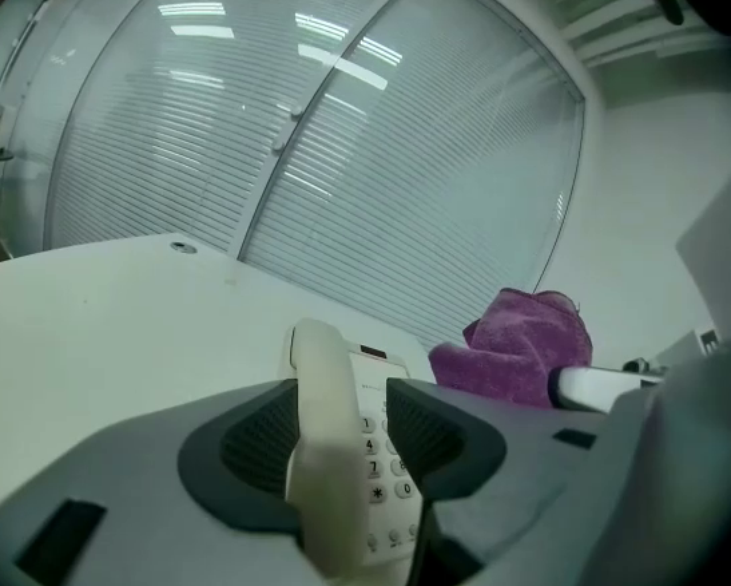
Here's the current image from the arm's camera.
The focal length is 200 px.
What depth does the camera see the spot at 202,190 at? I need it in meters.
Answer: Depth: 0.411 m.
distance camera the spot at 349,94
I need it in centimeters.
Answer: Around 41.9 cm.
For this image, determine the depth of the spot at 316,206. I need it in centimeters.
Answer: Looks like 51.4 cm.
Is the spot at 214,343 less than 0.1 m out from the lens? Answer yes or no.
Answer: no
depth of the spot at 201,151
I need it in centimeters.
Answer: 37.4 cm.
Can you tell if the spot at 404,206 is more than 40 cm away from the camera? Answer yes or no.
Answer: yes
